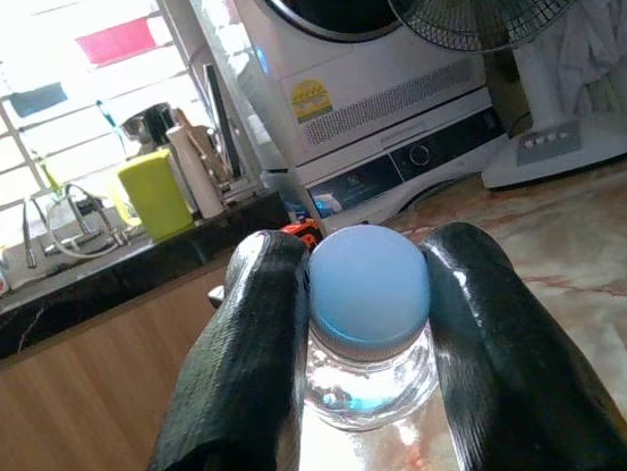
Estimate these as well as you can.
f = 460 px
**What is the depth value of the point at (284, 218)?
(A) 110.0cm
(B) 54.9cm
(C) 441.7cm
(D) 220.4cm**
A

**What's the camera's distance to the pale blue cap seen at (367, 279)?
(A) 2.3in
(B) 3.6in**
B

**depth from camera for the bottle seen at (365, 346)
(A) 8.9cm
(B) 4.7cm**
A

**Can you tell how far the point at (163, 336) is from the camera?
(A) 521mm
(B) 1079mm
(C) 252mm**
B

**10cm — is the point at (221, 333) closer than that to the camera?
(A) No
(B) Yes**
B

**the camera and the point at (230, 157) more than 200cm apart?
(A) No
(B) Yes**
A

